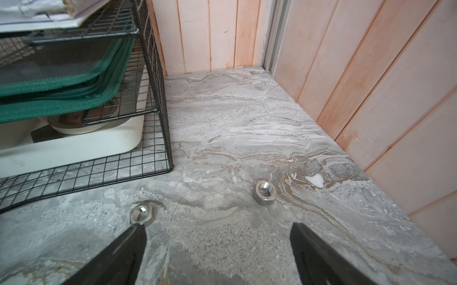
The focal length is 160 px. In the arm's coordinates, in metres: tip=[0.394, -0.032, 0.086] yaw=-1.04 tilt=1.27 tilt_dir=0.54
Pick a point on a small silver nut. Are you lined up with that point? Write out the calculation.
Small silver nut: at (264, 193)
Where the gripper would land, going straight down: (222, 263)
Error right in the picture ≈ 0.051 m
Error up in the picture ≈ 0.063 m
Picture right, in the arm's axes = (cos(yaw), sin(yaw)) = (cos(-1.04), sin(-1.04)) = (0.506, -0.862)
Picture up, in the arm's axes = (-sin(yaw), cos(yaw)) = (0.862, 0.506)
Move = error right * picture right + error up * picture up = 0.051 * (0.506, -0.862) + 0.063 * (0.862, 0.506) = (0.080, -0.012) m
Target = tip + move = (0.394, -0.032) + (0.080, -0.012) = (0.474, -0.044) m
Distance to move = sqrt(0.080^2 + (-0.012)^2) = 0.081 m
Lined up (within 0.02 m)? 0.081 >= 0.02, so no
